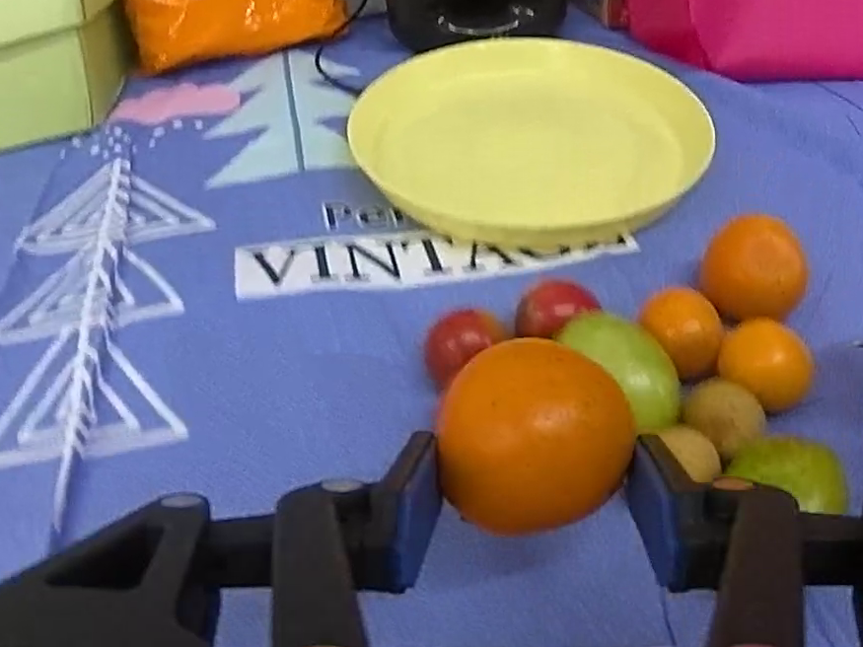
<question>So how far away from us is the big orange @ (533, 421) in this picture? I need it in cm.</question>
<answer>13.6 cm, roughly.</answer>
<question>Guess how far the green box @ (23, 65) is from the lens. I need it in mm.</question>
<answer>Somewhere near 333 mm.</answer>
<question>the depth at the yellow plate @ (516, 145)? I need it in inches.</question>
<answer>Depth: 14.9 in.</answer>
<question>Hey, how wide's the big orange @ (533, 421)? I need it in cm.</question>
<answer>Somewhere near 3.9 cm.</answer>
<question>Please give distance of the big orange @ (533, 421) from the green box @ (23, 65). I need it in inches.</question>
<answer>15.0 in or so.</answer>
